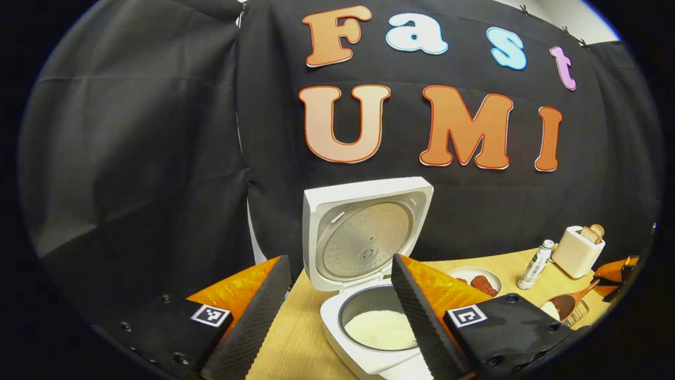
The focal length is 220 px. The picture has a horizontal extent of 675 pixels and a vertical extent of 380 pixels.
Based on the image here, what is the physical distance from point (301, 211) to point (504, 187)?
85.5cm

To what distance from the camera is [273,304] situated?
0.368ft

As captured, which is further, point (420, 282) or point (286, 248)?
point (286, 248)

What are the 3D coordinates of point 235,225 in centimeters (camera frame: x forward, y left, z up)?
(81.4, 42.0, -17.2)

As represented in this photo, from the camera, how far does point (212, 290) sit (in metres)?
0.095

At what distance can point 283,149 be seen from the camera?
0.845m

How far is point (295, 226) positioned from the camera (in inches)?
37.81

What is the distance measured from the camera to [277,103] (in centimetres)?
78.4

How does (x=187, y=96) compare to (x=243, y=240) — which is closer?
(x=187, y=96)

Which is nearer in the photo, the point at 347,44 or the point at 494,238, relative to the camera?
the point at 347,44

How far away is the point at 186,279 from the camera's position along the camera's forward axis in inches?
21.47

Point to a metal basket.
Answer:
(577, 315)

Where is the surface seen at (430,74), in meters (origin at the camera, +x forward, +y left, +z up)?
(0.606, -0.329, 0.455)

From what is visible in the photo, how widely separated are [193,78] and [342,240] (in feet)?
2.445

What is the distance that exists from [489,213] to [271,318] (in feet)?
2.876

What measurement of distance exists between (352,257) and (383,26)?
87.4 cm

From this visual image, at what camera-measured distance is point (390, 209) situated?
0.355m

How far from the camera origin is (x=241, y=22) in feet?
2.111

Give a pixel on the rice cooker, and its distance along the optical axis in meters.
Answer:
[374, 331], 0.395 meters
